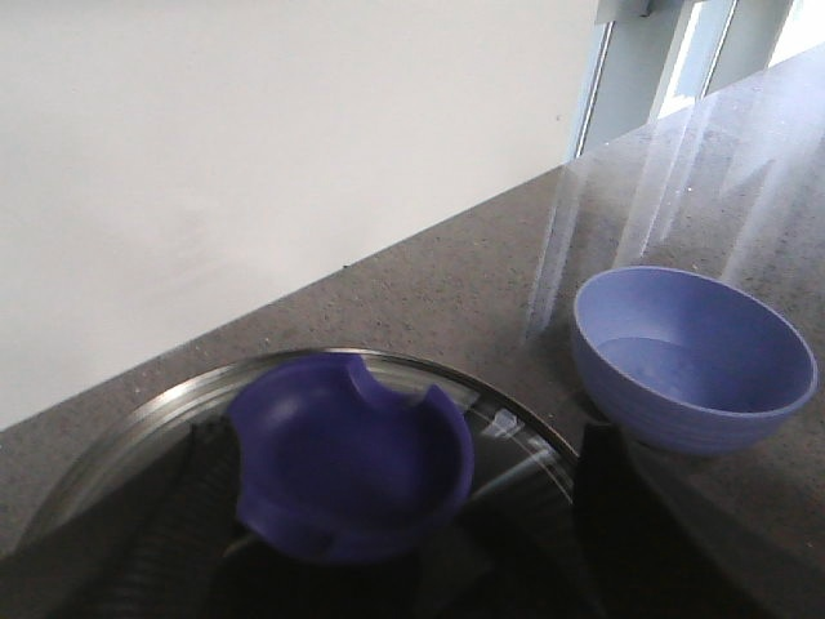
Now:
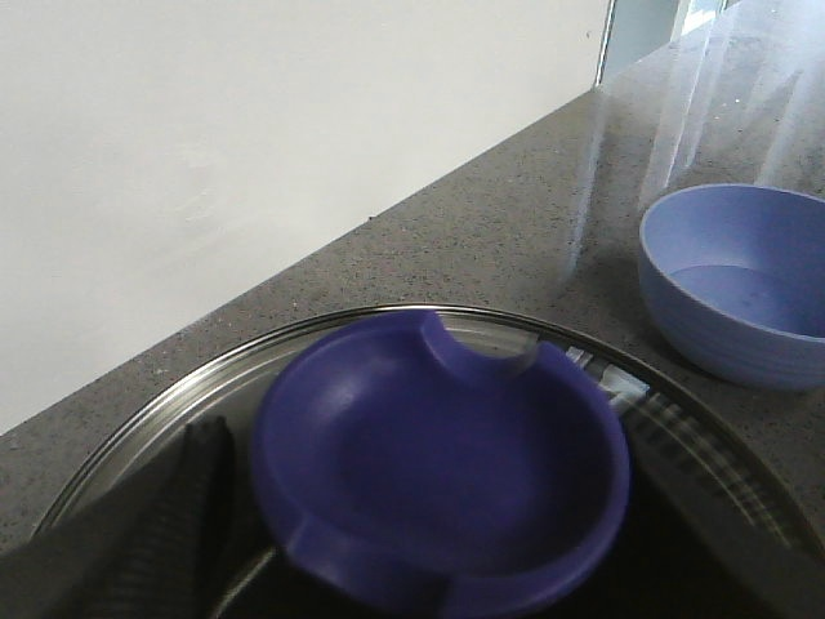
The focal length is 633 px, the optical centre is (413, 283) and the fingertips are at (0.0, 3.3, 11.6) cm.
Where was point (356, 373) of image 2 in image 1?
[296, 396]
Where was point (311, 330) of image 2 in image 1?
[272, 362]
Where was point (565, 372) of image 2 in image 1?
[444, 406]
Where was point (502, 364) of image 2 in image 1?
[403, 398]
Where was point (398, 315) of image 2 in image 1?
[333, 355]
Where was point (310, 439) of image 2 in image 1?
[258, 440]
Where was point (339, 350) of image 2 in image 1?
[284, 378]
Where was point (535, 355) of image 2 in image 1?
[426, 393]
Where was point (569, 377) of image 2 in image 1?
[446, 410]
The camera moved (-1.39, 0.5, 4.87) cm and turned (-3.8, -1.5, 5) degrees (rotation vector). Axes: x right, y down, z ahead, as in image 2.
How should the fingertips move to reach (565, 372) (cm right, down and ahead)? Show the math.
In image 1: (444, 406)
Lens distortion: small
Without the rotation = (444, 406) rotated by (3.8, 1.5, -5) degrees = (469, 359)
Shift in x = 469 - 565 = -96 px
Pixels from centre = 469 - 413 = 56 px
Depth = (focal length * move right - pixels from centre * move ahead) / shift = (633 * (-1.39) - 56 * 4.87) / (-96) = (-879.87 - 272.72) / (-96) = -1152.59 / (-96) = 12.0 cm
Right of the camera = (x - centre x) * depth / focal length = (565 - 413) * 12.0 / 633 = 2.9 cm
Down from the camera = (y - centre y) * depth / focal length = (372 - 283) * 12.0 / 633 = 1.7 cm
Offset = (right, down, depth) - fingertips = (2.9, 1.7, 12.0) - (0.0, 3.3, 11.6) = (2.9, -1.6, 0.4) cm
Between the fingers? maybe
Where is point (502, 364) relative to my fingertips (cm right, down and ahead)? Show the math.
In image 1: (403, 398)
Lens distortion: small
Without the rotation = (403, 398) rotated by (3.8, 1.5, -5) degrees = (428, 355)
Shift in x = 428 - 502 = -74 px
Pixels from centre = 428 - 413 = 15 px
Depth = (focal length * move right - pixels from centre * move ahead) / shift = (633 * (-1.39) - 15 * 4.87) / (-74) = (-879.87 - 73.05) / (-74) = -952.92 / (-74) = 12.9 cm
Right of the camera = (x - centre x) * depth / focal length = (502 - 413) * 12.9 / 633 = 1.8 cm
Down from the camera = (y - centre y) * depth / focal length = (364 - 283) * 12.9 / 633 = 1.7 cm
Offset = (right, down, depth) - fingertips = (1.8, 1.7, 12.9) - (0.0, 3.3, 11.6) = (1.8, -1.6, 1.3) cm
Between the fingers? no
